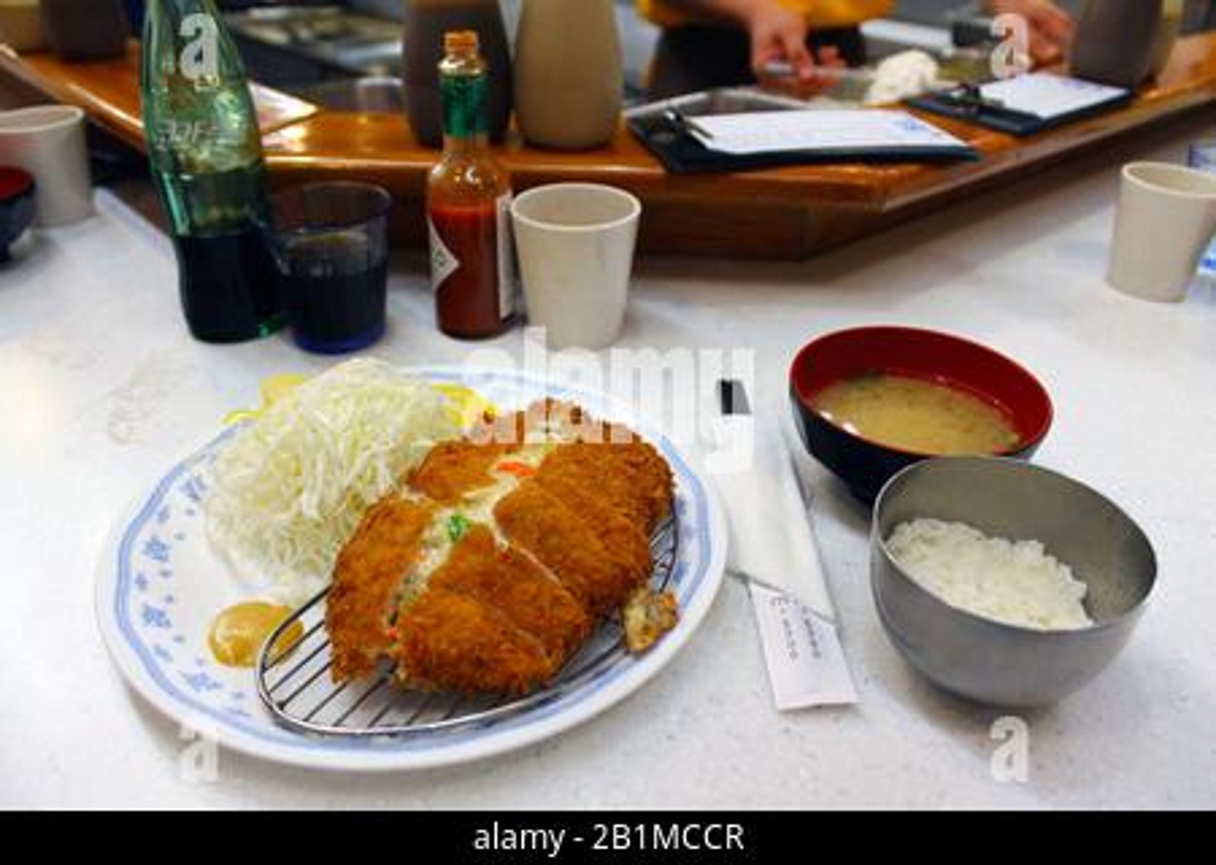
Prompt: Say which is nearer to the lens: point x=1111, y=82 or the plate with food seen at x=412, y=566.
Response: plate with food seen at x=412, y=566

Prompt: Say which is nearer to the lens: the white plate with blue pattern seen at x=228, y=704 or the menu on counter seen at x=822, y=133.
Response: white plate with blue pattern

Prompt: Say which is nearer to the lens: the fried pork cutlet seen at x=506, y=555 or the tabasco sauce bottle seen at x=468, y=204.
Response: fried pork cutlet

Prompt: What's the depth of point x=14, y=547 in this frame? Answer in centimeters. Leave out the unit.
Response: 56.1

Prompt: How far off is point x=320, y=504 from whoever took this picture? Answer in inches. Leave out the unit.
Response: 22.1

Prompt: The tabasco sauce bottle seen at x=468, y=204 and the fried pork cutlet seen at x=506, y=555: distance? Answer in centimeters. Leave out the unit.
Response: 25.7

